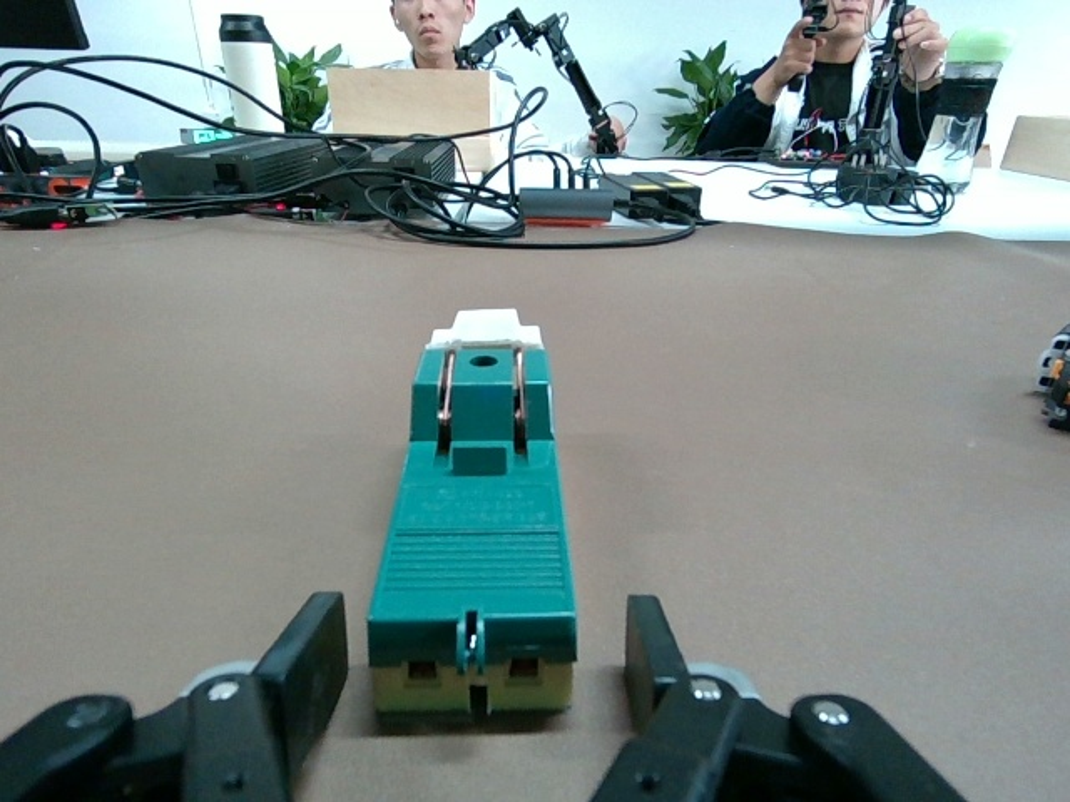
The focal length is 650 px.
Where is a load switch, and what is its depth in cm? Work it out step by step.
Location: (472, 552)
Opposite edges: (392, 514), (564, 514)
Apparent size = 564 - 392 = 172 px
Physical size ≈ 4.2 cm
Distance from the camera = focal length × physical size / apparent size = 650 × 4.2 / 172 = 15.9 cm
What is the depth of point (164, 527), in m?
0.201
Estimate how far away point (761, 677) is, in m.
0.154
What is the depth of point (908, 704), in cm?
14.8
